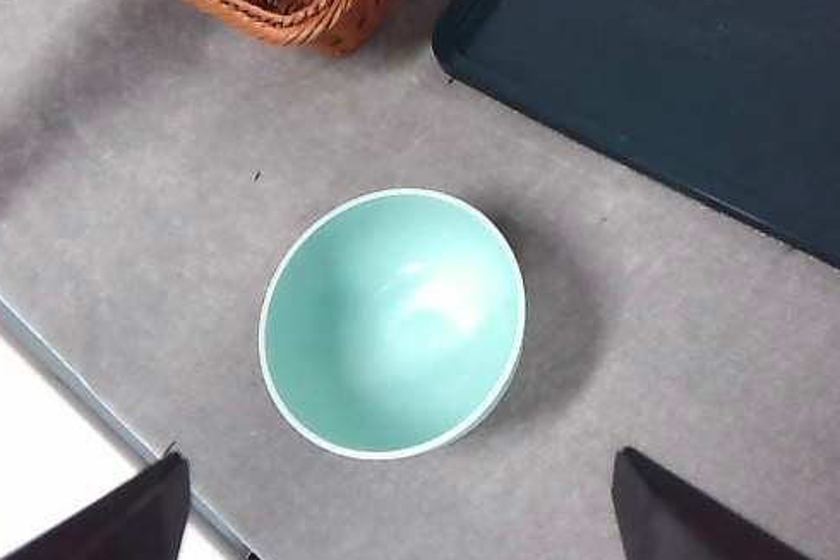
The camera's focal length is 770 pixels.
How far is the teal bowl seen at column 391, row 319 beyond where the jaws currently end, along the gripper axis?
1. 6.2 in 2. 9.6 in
2. 9.6 in
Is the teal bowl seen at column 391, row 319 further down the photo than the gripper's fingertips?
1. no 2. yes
1. no
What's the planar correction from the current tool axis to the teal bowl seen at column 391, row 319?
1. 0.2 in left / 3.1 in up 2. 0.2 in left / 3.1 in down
2. 0.2 in left / 3.1 in down
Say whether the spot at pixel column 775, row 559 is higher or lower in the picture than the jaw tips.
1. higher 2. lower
2. lower
